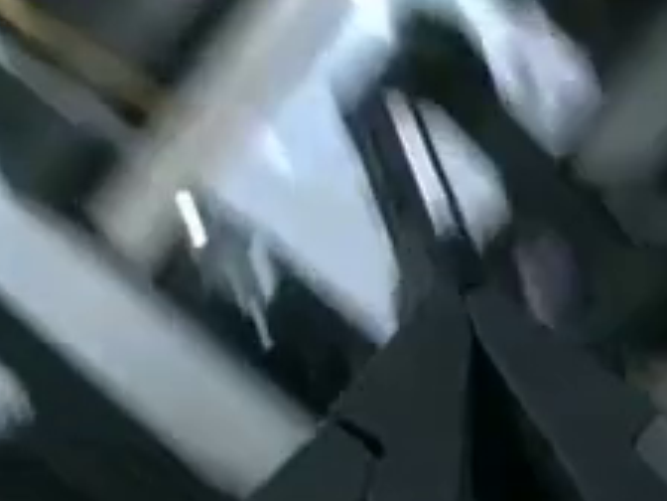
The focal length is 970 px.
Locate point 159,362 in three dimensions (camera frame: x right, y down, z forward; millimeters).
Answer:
(-525, 333, 3002)

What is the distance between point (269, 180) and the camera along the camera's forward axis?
114.57 inches

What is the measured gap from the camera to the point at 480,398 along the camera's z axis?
8.7 cm

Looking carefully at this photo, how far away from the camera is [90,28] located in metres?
2.88

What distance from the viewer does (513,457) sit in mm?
81

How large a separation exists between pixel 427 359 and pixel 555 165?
0.66m

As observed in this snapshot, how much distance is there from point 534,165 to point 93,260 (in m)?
2.46

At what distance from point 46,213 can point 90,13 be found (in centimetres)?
62.4

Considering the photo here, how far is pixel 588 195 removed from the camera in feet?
2.37

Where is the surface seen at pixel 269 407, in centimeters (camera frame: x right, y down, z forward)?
(-19.5, 48.3, 308.9)

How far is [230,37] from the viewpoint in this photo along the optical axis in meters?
2.81

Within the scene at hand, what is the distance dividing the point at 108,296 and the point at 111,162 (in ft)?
1.36

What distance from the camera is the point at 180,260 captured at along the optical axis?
298.9cm

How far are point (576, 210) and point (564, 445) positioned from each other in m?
0.66

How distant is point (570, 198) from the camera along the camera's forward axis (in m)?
0.70

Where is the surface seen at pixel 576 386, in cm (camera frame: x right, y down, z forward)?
(2.0, 1.1, 8.0)

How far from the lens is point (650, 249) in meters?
0.69
